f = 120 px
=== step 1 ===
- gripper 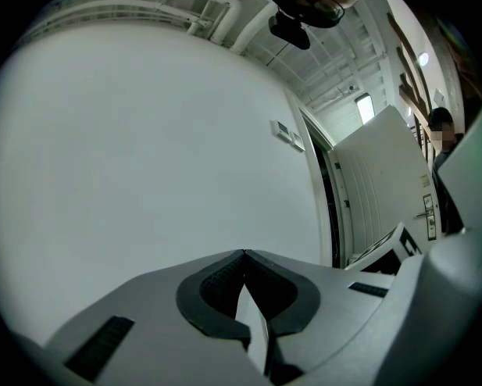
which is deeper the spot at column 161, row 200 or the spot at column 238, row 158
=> spot at column 238, row 158
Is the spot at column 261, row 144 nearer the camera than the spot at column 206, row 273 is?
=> No.
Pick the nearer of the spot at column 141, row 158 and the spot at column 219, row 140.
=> spot at column 141, row 158
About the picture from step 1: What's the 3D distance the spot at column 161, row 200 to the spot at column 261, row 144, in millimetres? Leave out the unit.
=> 321
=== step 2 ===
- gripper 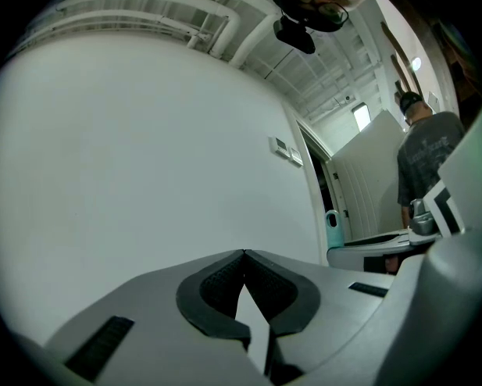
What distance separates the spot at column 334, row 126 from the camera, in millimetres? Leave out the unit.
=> 1191
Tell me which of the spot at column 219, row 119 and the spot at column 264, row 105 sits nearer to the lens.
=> spot at column 219, row 119
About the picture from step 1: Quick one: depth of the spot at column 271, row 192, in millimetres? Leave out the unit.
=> 331
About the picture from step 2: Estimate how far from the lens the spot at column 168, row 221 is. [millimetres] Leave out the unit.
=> 181
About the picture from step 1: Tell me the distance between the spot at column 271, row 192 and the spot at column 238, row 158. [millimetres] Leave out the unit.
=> 132
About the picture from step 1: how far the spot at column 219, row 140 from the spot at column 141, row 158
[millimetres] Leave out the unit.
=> 180
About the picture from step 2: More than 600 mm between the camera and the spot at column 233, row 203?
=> No.
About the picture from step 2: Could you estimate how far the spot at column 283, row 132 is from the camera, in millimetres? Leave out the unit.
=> 561
